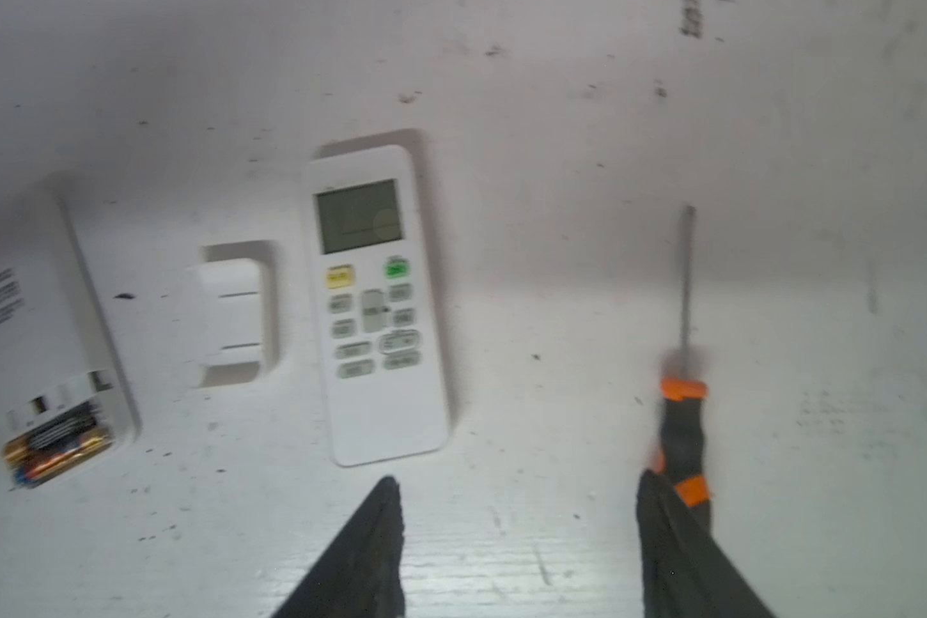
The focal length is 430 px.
In an unmirrored copy of the camera image, which side of the white remote control seen at column 381, row 366 would the screwdriver seen at column 680, row 465 appear on: right or left? right
A tray lid slides in from the camera's right side. Which is hidden last: the screwdriver seen at column 680, row 465 or the white remote control seen at column 381, row 366? the white remote control
With y measured upward from the image's bottom edge, which of the screwdriver seen at column 680, row 465 or the white remote control seen at column 381, row 366 comes first when sorting by y descending? the white remote control
